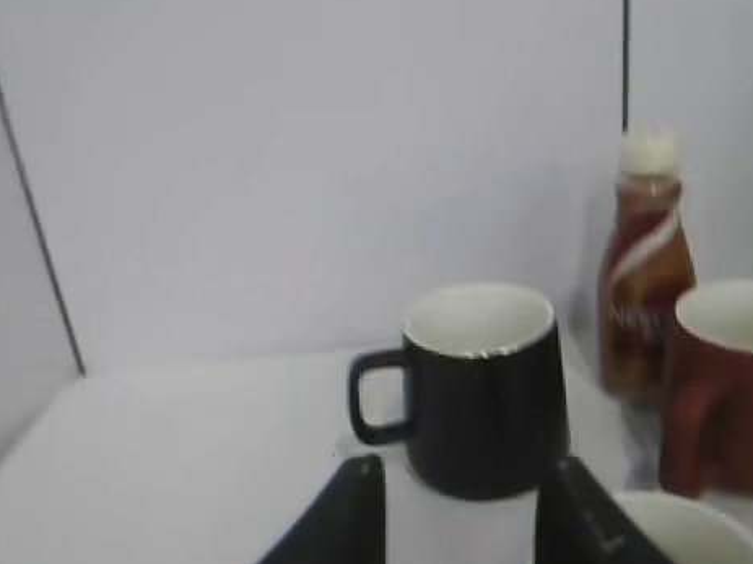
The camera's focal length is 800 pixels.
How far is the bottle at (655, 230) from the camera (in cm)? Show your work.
Actual size ≈ 15.7 cm
Opposite edges: (627, 399), (672, 133)
Apparent size = √((672 - 627)² + (399 - 133)²) = 270 px
Depth = focal length · actual size / apparent size = 800 · 15.7 / 270 = 46.5 cm
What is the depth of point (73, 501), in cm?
44.2
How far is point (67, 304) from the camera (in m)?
0.56
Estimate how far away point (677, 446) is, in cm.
36.0
